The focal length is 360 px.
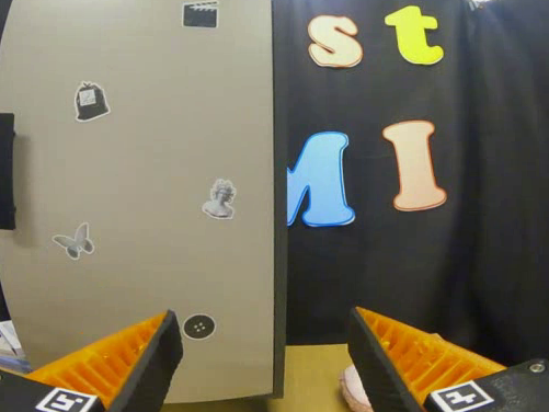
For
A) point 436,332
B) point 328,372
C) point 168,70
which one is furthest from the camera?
point 436,332

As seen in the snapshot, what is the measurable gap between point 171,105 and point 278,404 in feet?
1.89

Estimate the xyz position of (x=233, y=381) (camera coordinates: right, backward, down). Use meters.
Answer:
(-0.048, -0.399, 0.259)

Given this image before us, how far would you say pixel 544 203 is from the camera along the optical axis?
0.65 m

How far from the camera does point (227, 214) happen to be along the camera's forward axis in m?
0.37

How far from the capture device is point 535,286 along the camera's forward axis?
64.2cm

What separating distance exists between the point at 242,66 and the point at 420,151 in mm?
692

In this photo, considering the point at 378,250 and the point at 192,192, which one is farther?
the point at 378,250

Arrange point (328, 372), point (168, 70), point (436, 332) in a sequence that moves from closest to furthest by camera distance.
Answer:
point (168, 70), point (328, 372), point (436, 332)

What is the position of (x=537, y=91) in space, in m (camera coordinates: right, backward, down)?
(0.673, -0.661, -0.294)

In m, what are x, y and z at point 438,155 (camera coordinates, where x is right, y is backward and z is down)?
(0.454, -0.885, -0.145)

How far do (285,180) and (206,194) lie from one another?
0.09 metres

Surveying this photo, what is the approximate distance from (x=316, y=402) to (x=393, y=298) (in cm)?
43.0

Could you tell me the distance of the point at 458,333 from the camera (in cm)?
85.3

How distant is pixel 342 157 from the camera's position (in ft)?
2.99

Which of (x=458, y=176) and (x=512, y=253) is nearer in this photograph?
(x=512, y=253)

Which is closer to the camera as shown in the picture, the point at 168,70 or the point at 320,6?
the point at 168,70

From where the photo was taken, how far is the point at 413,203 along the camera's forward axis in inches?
34.91

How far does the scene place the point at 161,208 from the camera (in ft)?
1.12

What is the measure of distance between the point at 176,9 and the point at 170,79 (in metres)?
0.09

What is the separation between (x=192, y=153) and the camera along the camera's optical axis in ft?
1.14

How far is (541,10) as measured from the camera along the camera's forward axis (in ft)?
1.93

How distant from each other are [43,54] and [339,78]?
824 mm
